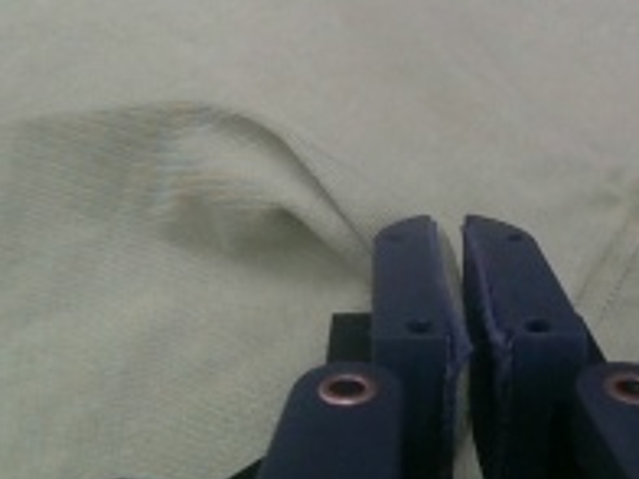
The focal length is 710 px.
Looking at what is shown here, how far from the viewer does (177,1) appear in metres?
0.200

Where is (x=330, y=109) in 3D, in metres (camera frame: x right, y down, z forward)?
(0.003, -0.035, 0.188)

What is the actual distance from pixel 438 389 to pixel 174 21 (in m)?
0.150

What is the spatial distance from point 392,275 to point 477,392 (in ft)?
0.063

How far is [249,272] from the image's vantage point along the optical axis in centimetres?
16.0

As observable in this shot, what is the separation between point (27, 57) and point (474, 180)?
118 millimetres

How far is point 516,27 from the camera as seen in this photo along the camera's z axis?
0.698ft

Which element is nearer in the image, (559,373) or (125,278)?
(559,373)

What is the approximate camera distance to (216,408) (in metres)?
0.147

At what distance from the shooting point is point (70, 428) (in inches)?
5.68

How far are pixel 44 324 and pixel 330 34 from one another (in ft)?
0.355

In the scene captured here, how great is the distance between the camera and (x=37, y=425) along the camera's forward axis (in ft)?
0.472

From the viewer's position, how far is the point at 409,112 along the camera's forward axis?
0.190 meters

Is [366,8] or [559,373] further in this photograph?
[366,8]

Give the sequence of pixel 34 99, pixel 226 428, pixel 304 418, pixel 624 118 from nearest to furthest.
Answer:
pixel 304 418, pixel 226 428, pixel 34 99, pixel 624 118

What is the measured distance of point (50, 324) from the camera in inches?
6.05

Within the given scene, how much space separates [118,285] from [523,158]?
0.109m

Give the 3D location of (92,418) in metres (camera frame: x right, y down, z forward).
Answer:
(-0.045, 0.036, 0.146)

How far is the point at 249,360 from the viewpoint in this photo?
0.493ft

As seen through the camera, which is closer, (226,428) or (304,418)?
(304,418)

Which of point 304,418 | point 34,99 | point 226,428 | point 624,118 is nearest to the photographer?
point 304,418

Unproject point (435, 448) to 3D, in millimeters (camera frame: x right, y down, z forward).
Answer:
(13, 24, 80)
